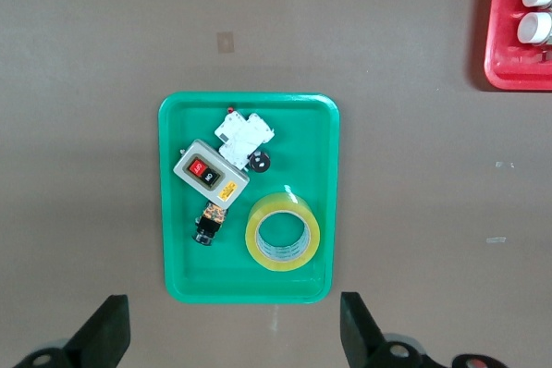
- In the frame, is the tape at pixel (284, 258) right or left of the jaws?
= right
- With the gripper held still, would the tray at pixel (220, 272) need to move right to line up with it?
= Yes.
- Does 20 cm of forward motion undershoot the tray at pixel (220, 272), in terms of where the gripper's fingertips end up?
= Yes.
